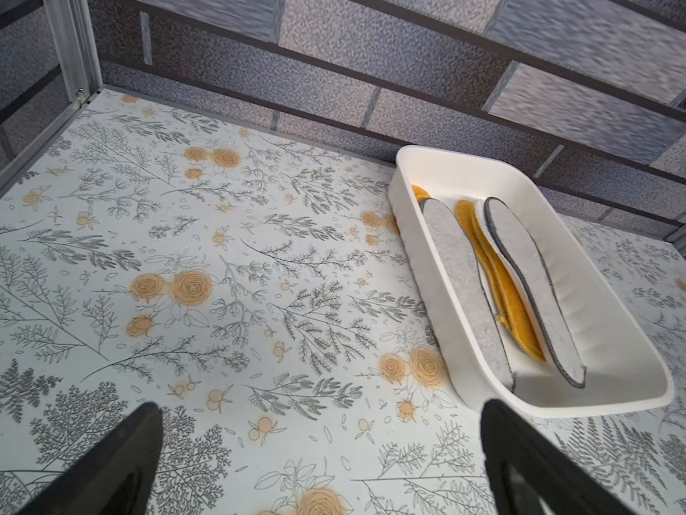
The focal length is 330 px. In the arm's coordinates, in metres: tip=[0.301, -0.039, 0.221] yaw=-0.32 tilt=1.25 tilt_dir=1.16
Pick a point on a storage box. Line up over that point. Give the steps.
Storage box: at (628, 383)
Spot straight below the gripper: (244, 507)
Offset right in the image ≈ 0.391 m
Offset up in the image ≈ 0.100 m
Image right, in the arm's axes = (cos(yaw), sin(yaw)) = (cos(-0.32), sin(-0.32)) = (0.949, -0.315)
Image up, in the arm's axes = (-sin(yaw), cos(yaw)) = (0.315, 0.949)
Move = offset right × image right + offset up × image up = 0.391 × (0.949, -0.315) + 0.100 × (0.315, 0.949) = (0.403, -0.028) m
Goal = tip + move = (0.301, -0.039) + (0.403, -0.028) = (0.704, -0.067) m
Distance to move = √(0.403² + (-0.028)²) = 0.404 m
Lined up to begin with (within 0.02 m)? 0.404 ≥ 0.02, so no
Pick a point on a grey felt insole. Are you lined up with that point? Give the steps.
Grey felt insole: at (511, 237)
Spot straight below the gripper: (244, 507)
Offset right in the image ≈ 0.320 m
Offset up in the image ≈ 0.275 m
Image right, in the arm's axes = (cos(yaw), sin(yaw)) = (cos(-0.32), sin(-0.32)) = (0.949, -0.315)
Image up, in the arm's axes = (-sin(yaw), cos(yaw)) = (0.315, 0.949)
Move = offset right × image right + offset up × image up = 0.320 × (0.949, -0.315) + 0.275 × (0.315, 0.949) = (0.390, 0.160) m
Goal = tip + move = (0.301, -0.039) + (0.390, 0.160) = (0.691, 0.121) m
Distance to move = √(0.390² + 0.160²) = 0.422 m
Lined up (within 0.02 m)? 0.422 ≥ 0.02, so no
